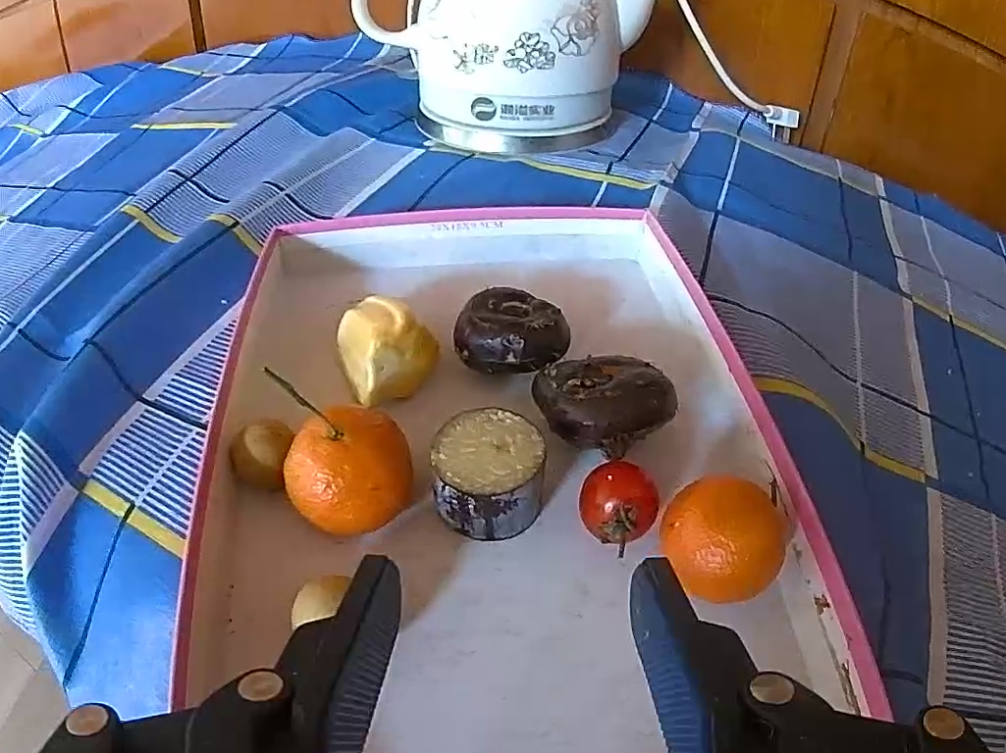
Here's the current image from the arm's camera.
Which of the white floral electric kettle or the small red tomato at x=618, y=498 leaves more empty space between itself and the top of the image?
[A] the white floral electric kettle
[B] the small red tomato
B
Swinging the camera to the right, is the pink-rimmed white tray at x=752, y=406 lost from view earlier or later than the middle of the current shot?
[A] earlier
[B] later
B
Imagine walking toward the camera from a point far beyond both objects along its line of sight. Which would you reach first, the small red tomato at x=618, y=498 or the white floral electric kettle?
[A] the small red tomato
[B] the white floral electric kettle
B
If I flick the pink-rimmed white tray at x=752, y=406 sideways toward whichever left-or-right border of the image is farthest, does it go right or left?
[A] right
[B] left
B
If y coordinates were measured upward from the bottom edge of the photo, which of the small red tomato at x=618, y=498 or the white floral electric kettle would have the smaller y?
[A] the small red tomato
[B] the white floral electric kettle
A
